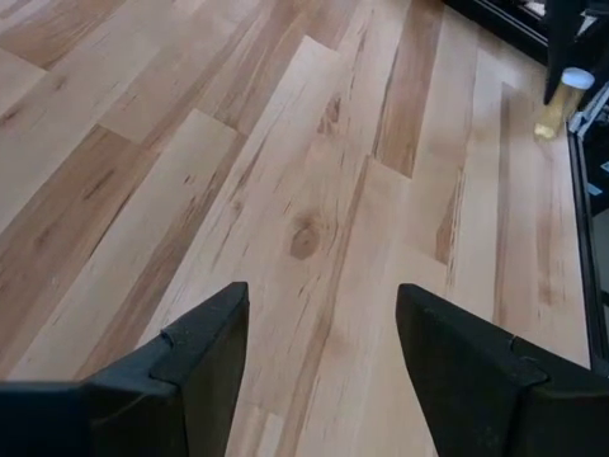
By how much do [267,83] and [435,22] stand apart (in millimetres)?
266

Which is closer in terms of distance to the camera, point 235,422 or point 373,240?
point 235,422

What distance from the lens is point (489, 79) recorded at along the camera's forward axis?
18.33 inches

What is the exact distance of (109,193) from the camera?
237 millimetres

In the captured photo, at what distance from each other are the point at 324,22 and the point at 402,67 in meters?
0.089

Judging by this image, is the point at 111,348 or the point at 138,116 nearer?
the point at 111,348

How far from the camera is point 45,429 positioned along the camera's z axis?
34 millimetres

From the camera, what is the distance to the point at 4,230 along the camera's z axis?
0.207m

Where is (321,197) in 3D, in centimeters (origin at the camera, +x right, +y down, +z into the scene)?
(1.2, -2.2, 29.7)

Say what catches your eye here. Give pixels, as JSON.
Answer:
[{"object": "yellow medicine bottle", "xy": [556, 104]}]

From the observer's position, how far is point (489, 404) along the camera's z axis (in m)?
0.068

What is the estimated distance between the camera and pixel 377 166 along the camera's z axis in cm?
33.3

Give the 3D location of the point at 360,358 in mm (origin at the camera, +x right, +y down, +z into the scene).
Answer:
(34, 79, 251)

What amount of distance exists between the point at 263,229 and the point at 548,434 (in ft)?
0.725

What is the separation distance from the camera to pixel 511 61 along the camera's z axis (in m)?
0.506

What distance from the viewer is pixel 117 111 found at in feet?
0.868

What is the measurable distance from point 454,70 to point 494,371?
0.447 meters

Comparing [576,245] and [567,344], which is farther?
[576,245]
